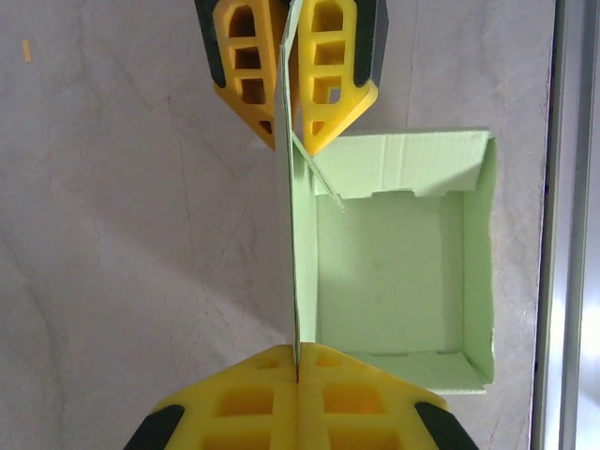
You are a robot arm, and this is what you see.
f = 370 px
The camera's distance to pixel x=52, y=266 is greater than its distance to the paper box near x=389, y=272 by 0.049 metres.
For pixel x=229, y=33 versus pixel x=542, y=364, closer to the camera is pixel x=229, y=33.
In camera coordinates, pixel x=52, y=207 has a depth of 0.306 metres.
Pixel x=414, y=352 appears at a camera distance of 0.252 metres.
The camera is separated from pixel x=453, y=238 by 0.249 metres.
In this image, the depth of pixel x=552, y=376 is roughly 0.243 metres.
